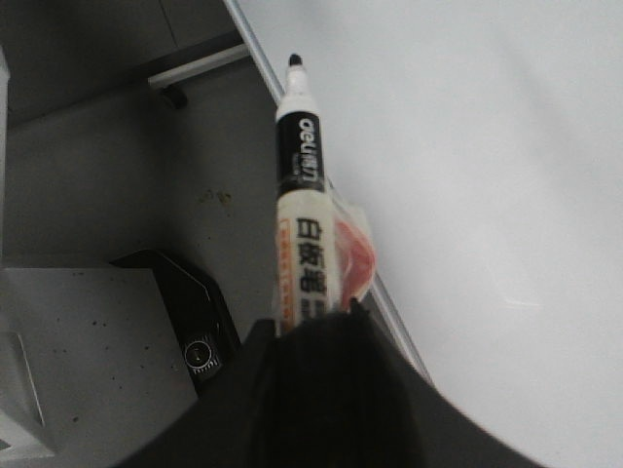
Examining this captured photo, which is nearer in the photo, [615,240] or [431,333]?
[615,240]

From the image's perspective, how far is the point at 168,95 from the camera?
3.898 feet

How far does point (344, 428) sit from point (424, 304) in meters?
0.335

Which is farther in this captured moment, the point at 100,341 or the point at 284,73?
the point at 100,341

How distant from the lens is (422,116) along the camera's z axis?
36.1 centimetres

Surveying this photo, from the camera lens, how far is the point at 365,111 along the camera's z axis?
0.405 metres

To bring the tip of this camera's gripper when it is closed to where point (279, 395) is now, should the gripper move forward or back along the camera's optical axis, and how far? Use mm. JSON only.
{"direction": "back", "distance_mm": 37}

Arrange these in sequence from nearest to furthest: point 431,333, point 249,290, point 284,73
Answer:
point 431,333
point 284,73
point 249,290

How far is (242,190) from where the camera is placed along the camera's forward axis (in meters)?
1.150

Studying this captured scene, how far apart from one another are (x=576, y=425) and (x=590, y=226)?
0.428 feet

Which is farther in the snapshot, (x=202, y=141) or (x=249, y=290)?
(x=202, y=141)

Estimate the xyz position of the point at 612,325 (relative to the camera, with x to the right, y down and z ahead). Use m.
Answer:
(0.181, 0.061, 0.287)

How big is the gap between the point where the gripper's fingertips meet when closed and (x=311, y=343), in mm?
19

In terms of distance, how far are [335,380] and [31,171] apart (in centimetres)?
125.3

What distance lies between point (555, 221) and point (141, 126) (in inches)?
42.32

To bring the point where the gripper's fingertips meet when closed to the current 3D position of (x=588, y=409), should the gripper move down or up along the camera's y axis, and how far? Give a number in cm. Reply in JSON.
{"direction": "down", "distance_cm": 8.6}

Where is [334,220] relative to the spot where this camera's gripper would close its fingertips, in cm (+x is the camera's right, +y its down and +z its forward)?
(0.4, -3.3, 1.9)

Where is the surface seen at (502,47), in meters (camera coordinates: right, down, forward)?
(0.126, -0.114, 0.314)

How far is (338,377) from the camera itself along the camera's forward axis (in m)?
0.085

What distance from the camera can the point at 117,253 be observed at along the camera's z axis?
1091mm

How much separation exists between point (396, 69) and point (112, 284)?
0.572 metres

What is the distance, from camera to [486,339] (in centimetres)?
35.1

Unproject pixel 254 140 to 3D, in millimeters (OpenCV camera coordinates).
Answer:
(-134, -203, 1188)

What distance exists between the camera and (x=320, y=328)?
4.15 inches

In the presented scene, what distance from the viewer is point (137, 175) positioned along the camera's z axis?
1149mm

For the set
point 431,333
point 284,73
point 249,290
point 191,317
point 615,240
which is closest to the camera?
point 615,240

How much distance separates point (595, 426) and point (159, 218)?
98.3 centimetres
